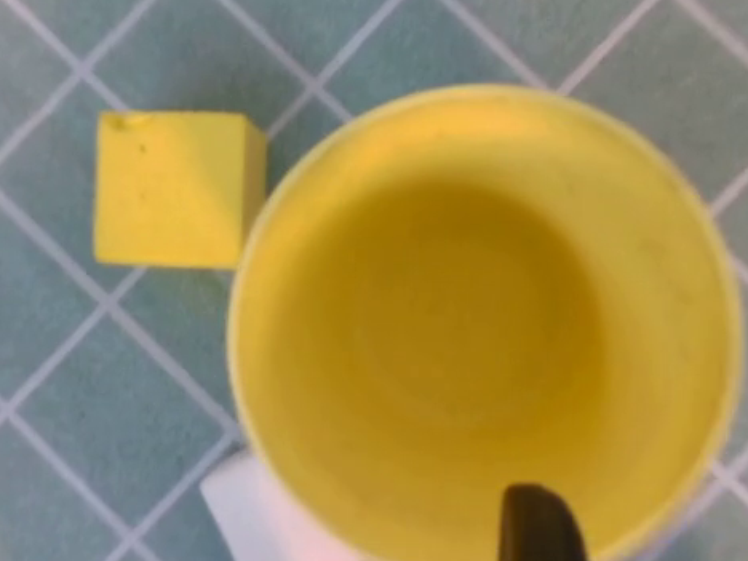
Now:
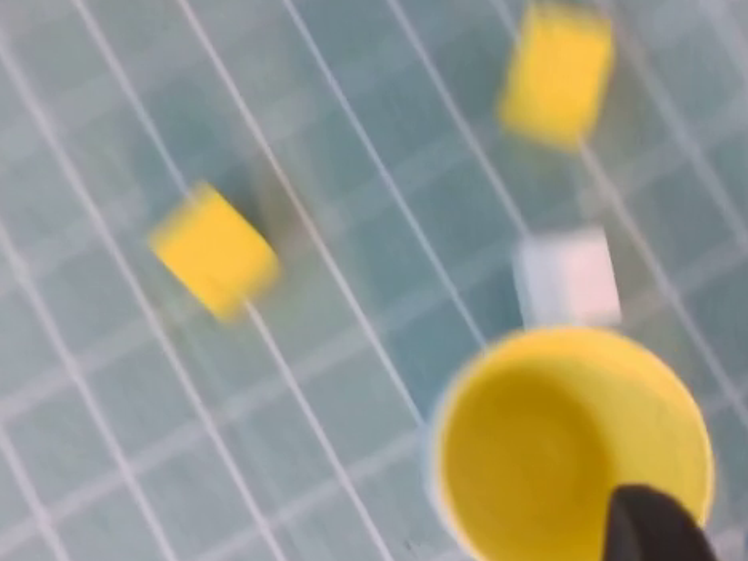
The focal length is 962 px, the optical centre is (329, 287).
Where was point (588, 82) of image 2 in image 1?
[194, 157]
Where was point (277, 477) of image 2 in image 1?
out of view
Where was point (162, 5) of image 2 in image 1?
out of view
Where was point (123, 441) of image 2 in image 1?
out of view
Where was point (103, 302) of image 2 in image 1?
out of view
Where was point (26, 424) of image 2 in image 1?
out of view
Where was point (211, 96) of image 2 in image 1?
out of view
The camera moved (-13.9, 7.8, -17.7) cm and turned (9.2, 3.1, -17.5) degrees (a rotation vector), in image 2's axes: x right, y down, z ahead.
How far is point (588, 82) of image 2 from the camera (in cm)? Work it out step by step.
In image 1: (194, 157)
Lens distortion: small
With the camera's turn undone = (194, 157) rotated by (-9.2, -3.1, 17.5) degrees = (165, 267)
Disparity in x = 165 - 588 = -423 px
Pixels from centre = 165 - 329 = -164 px
Depth = (focal length * move right - pixels from centre * move ahead) / disparity = (962 * (-13.9) - (-164) * (-17.7)) / (-423) = (-13371.8 - 2902.8) / (-423) = -16274.6 / (-423) = 38.5 cm
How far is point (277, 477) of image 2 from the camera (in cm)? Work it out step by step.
In image 1: out of view, so can't triangulate
Depth ≈ 39.1 cm
